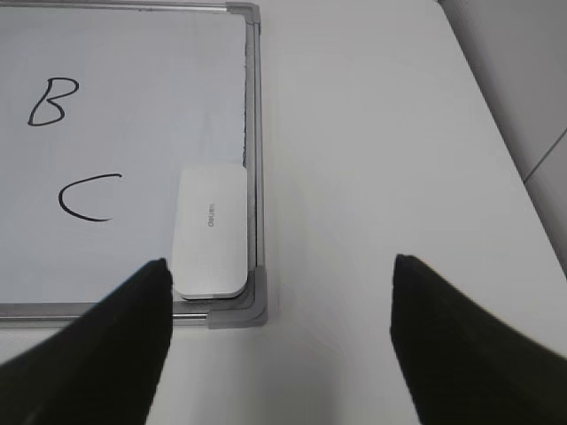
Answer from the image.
> Measure the spot at (513, 193) to the spot at (187, 410), straight line. (Unit: cm) Just the number.
36.0
> Measure the spot at (151, 241) to the spot at (43, 202), straight line. (Unit: cm) Just the number.
10.8
> Measure the spot at (400, 14) to the spot at (205, 168), straight line. (Unit: cm) Just the number.
39.4
